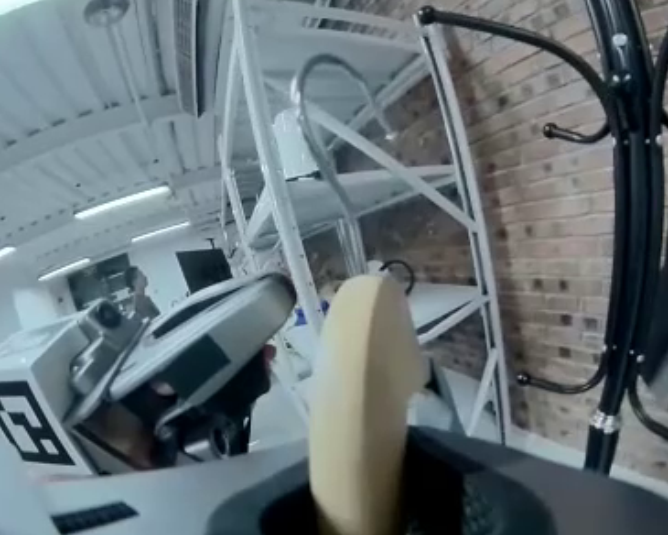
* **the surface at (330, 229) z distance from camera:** 186.7 centimeters
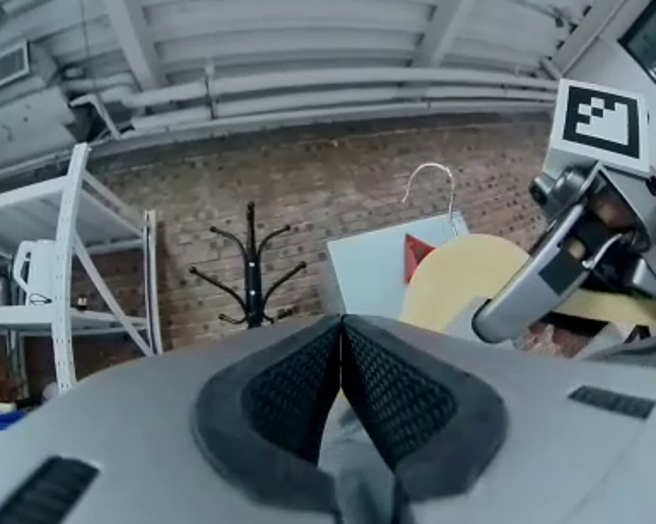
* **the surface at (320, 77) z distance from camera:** 116.7 centimeters
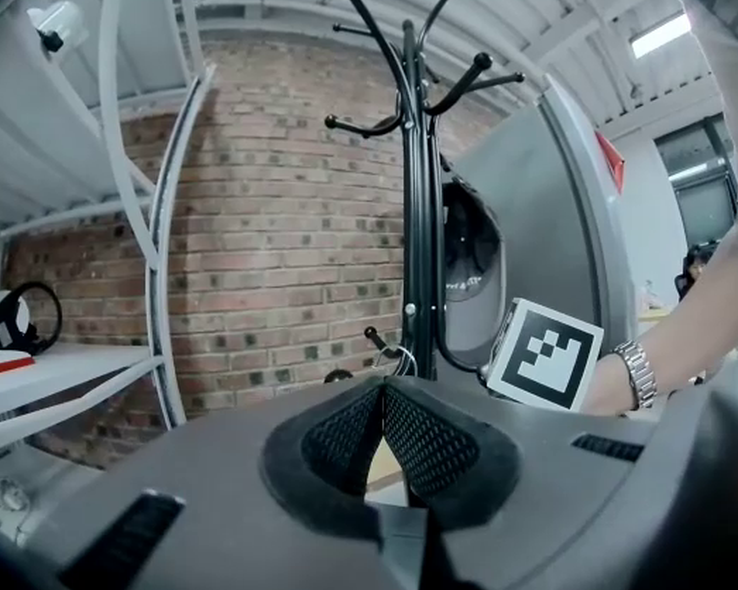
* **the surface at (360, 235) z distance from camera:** 71.2 centimeters
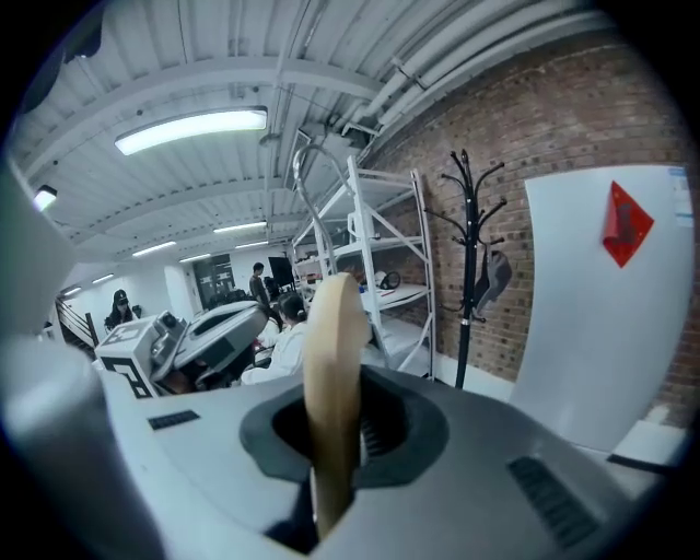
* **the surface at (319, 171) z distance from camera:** 188.0 centimeters
